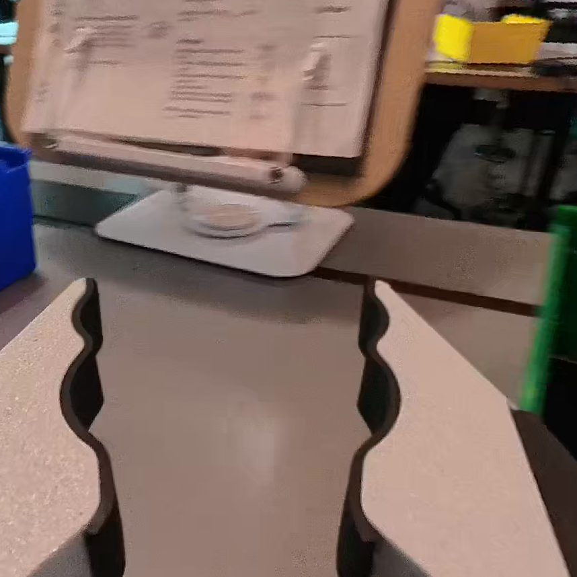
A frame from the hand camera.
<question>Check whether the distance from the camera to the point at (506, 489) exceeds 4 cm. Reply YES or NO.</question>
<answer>YES.</answer>
